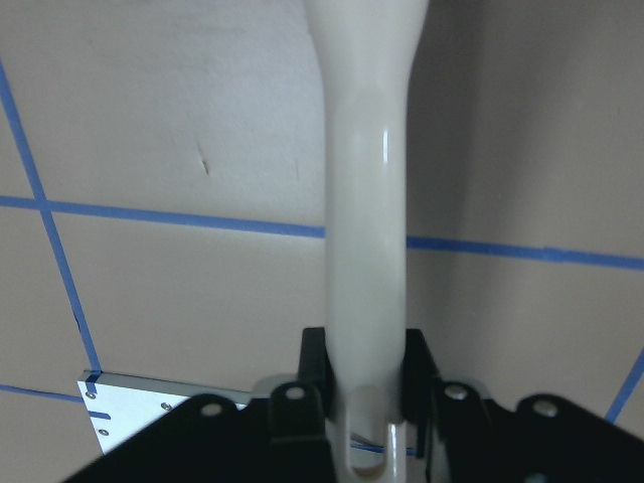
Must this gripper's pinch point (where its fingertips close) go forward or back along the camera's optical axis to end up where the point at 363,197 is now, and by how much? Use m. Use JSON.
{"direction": "back", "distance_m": 0.026}

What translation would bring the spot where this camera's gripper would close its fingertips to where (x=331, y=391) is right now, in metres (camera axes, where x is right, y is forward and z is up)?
(-0.011, -0.019, -0.007)

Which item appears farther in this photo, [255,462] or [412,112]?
[412,112]

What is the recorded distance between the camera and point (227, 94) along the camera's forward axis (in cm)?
30.1

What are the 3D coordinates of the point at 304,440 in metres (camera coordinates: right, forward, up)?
(-0.005, 0.084, -0.036)

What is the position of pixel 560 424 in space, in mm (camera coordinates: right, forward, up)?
(48, 98, -39)

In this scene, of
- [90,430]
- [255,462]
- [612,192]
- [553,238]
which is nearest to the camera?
[255,462]

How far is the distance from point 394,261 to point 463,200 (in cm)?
19.7

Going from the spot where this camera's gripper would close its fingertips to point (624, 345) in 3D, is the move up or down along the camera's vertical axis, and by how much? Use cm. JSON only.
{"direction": "down", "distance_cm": 4.4}

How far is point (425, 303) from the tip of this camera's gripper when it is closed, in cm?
22.0

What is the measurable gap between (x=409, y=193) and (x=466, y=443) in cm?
25.0

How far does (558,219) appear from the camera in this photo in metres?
0.32

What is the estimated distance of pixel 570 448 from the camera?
9.6 cm

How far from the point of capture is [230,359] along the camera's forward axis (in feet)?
1.43

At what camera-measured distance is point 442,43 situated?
26.9 cm

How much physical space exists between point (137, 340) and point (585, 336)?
0.39 meters

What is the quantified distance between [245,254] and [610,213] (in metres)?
0.26

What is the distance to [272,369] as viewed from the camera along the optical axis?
43.4 centimetres

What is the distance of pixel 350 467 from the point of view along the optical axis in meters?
0.14

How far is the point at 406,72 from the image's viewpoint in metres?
0.14

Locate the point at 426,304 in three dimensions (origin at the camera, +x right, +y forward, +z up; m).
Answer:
(0.076, 0.371, -0.051)

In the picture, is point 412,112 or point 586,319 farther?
point 586,319

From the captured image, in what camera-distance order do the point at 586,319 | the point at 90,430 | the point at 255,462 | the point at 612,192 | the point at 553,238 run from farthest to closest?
1. the point at 90,430
2. the point at 586,319
3. the point at 553,238
4. the point at 612,192
5. the point at 255,462

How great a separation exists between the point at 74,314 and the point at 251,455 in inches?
15.46

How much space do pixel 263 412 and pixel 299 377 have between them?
15 millimetres

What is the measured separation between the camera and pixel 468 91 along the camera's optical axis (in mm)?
281

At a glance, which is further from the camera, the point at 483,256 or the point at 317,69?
the point at 483,256
